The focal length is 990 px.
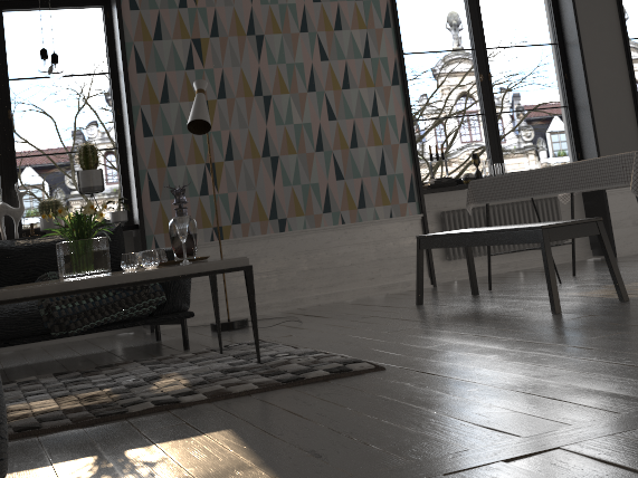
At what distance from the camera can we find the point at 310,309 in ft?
24.6

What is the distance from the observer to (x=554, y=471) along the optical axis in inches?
90.2

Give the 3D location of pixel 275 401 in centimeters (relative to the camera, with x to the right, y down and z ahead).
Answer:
(-16, 58, 368)

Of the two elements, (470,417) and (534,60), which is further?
(534,60)

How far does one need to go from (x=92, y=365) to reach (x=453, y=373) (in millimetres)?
2599

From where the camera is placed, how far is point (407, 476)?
2.40 meters

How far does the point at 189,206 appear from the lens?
7534mm

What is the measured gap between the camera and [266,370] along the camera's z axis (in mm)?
4354

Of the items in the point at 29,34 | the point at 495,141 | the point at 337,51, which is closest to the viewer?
the point at 337,51

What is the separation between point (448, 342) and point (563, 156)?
41.9 meters

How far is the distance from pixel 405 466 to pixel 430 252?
5.73 meters

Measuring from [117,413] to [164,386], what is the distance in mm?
506

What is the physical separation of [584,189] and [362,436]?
334cm

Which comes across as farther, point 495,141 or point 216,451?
point 495,141

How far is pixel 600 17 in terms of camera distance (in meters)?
8.89

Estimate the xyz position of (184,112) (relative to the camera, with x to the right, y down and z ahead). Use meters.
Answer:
(-1.03, -0.97, 7.54)

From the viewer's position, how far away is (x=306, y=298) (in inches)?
307

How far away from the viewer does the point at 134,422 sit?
3628mm

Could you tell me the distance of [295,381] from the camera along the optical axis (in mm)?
3996

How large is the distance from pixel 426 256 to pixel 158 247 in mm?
2207

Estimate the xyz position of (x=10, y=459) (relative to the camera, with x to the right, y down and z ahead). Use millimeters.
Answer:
(-976, 690, 3252)

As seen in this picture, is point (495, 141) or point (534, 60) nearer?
point (495, 141)

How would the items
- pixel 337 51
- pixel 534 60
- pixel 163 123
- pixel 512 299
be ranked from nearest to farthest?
pixel 512 299 → pixel 163 123 → pixel 337 51 → pixel 534 60
